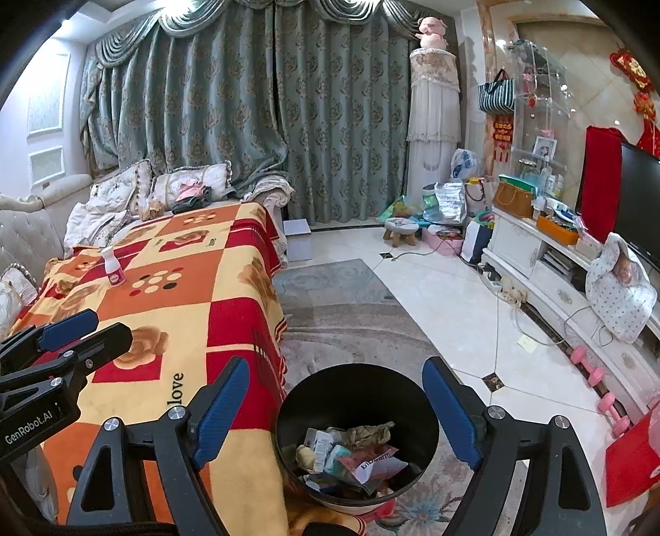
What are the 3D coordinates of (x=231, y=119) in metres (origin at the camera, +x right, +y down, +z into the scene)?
(-0.763, -1.310, 1.485)

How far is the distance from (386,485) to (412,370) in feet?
2.08

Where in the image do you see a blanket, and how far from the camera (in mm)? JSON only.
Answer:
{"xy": [186, 297], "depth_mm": 458}

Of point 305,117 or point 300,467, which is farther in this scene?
point 305,117

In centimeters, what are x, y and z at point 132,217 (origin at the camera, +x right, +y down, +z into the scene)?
(-144.1, -54.6, 135.5)

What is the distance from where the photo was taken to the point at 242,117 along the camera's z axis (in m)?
1.50

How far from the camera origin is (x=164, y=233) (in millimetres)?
802

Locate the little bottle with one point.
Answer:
(112, 267)

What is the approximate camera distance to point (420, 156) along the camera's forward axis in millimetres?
1907

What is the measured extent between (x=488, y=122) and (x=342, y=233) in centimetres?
159.7

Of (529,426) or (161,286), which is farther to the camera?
(161,286)

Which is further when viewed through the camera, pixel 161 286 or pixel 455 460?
pixel 455 460

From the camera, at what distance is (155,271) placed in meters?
0.56

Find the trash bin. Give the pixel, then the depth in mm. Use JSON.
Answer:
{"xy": [285, 417], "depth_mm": 296}

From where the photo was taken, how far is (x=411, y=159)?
2020 millimetres

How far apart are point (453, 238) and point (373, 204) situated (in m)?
0.89

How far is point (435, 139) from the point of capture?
173.0 cm

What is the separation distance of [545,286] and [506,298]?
27.0 cm

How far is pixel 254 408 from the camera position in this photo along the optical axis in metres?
0.28

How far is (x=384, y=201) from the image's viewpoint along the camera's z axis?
2.31m

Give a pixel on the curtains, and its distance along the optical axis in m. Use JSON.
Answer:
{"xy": [248, 124], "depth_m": 1.526}
